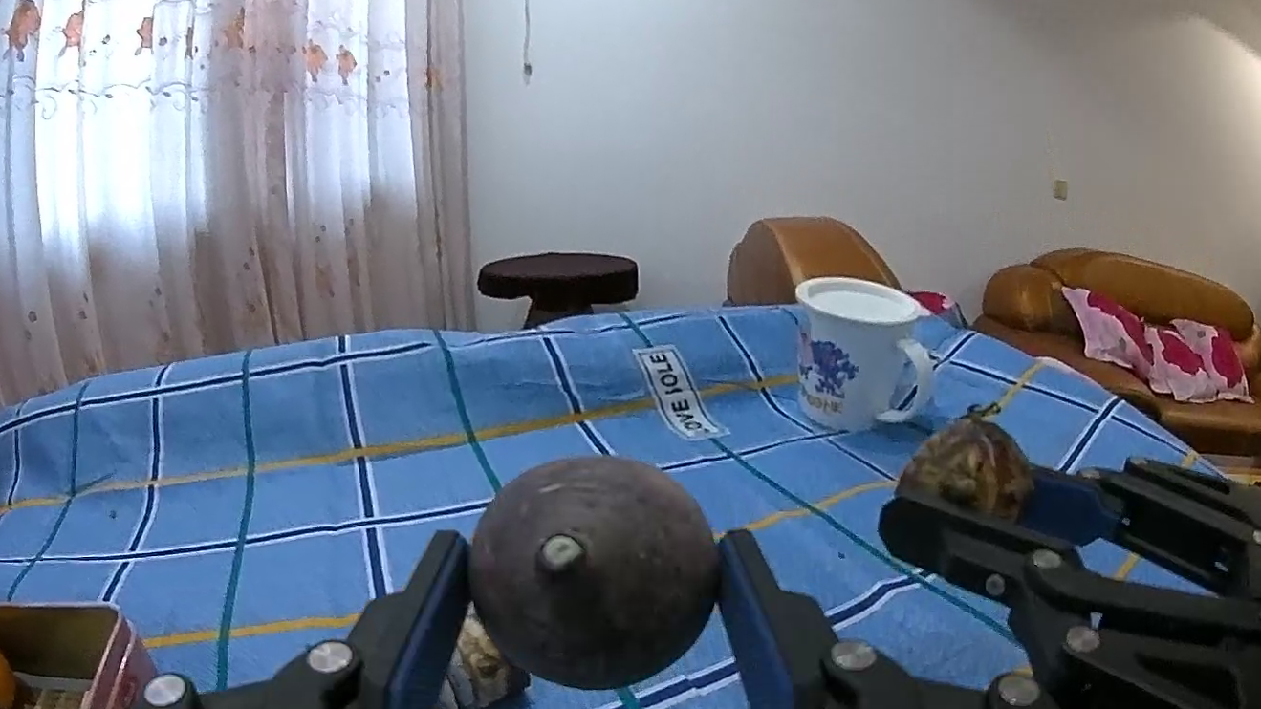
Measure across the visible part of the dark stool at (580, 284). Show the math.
True span ≈ 55.1 cm
Opposite edges: (487, 296), (638, 278)
Span in pixels = √((638 - 487)² + (296 - 278)²) = 152 px
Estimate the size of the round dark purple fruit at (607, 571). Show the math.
True span ≈ 4.7 cm
Opposite edges: (469, 582), (718, 563)
Span in pixels = √((718 - 469)² + (582 - 563)²) = 250 px
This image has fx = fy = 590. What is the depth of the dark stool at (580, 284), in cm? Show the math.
Distance from the camera = focal length · true span / span in pixels = 590 · 55.1 / 152 = 213.9 cm
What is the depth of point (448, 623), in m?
0.096
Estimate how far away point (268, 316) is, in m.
1.289
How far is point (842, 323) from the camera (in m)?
0.375
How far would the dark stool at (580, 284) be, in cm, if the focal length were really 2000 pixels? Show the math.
Distance from the camera = focal length · true span / span in pixels = 2000 · 55.1 / 152 = 725.0 cm
